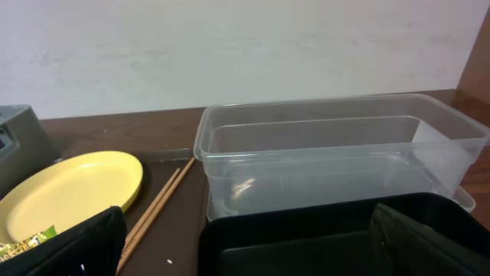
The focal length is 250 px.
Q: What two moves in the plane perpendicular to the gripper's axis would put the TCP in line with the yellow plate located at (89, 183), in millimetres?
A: Move 242 mm left and 155 mm down.
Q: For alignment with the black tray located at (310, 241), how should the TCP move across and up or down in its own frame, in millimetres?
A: It's 72 mm right and 141 mm down.
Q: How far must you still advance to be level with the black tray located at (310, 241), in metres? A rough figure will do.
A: Roughly 0.12 m ahead of the tips.
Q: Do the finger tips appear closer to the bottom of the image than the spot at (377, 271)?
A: No.
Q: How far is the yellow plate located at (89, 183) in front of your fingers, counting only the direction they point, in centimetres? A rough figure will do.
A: 25 cm from the fingertips.
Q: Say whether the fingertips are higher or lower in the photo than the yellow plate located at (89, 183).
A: The fingertips are lower in the photo.
